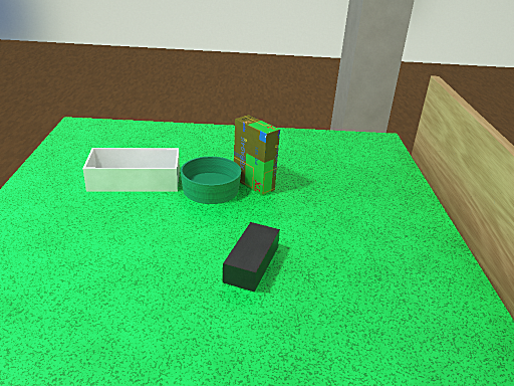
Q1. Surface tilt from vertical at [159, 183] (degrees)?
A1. Approximately 0°

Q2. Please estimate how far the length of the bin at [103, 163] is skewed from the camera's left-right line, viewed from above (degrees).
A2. Approximately 5°

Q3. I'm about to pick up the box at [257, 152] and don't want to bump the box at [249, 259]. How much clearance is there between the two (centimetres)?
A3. Approximately 15 centimeters

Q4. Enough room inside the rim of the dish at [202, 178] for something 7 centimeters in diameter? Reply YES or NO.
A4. YES

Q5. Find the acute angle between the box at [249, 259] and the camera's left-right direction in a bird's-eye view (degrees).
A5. Approximately 70°

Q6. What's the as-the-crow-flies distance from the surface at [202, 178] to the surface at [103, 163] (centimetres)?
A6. Approximately 21 centimeters

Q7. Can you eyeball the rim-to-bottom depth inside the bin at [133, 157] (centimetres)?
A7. Approximately 5 centimeters

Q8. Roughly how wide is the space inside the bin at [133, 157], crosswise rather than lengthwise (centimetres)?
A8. Approximately 8 centimeters

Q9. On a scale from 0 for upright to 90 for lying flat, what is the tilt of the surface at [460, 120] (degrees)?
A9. Approximately 0°

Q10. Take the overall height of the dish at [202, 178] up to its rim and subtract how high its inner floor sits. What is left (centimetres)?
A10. Approximately 3 centimeters

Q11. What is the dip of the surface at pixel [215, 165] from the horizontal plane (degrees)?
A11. Approximately 85°

